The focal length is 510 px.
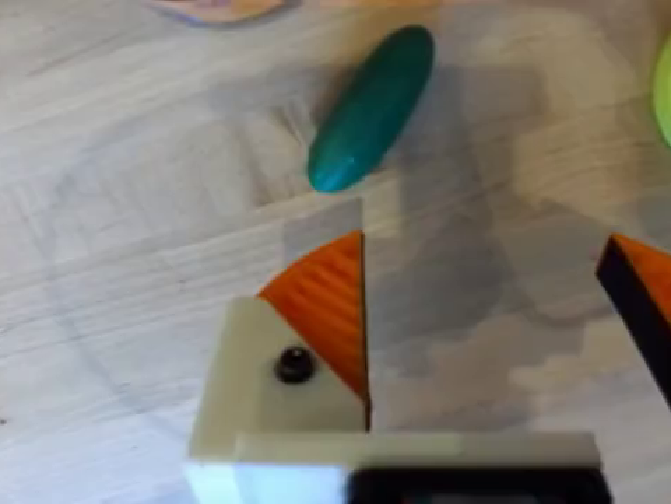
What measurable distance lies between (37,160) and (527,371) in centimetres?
28.5

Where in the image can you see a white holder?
(253, 399)

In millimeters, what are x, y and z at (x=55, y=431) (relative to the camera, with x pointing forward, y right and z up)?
(288, -154, -99)

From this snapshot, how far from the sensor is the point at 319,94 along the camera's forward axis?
269mm

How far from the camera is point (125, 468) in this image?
0.287 metres

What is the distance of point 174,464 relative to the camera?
286 millimetres

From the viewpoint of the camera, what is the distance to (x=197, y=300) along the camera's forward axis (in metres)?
0.278

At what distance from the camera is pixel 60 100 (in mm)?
275

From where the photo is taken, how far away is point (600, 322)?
0.882ft

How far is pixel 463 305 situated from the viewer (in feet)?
0.891

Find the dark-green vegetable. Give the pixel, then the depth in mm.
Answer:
(371, 107), 243 mm

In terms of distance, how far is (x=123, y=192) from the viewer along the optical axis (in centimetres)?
27.6

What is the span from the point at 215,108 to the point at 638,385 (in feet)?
0.894

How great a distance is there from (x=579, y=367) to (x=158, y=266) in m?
0.234

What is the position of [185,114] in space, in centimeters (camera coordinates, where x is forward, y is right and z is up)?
(27.3, -7.9, 7.3)

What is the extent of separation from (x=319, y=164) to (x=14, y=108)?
16.5 cm

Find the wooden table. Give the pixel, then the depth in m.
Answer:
(85,238), 0.278 m
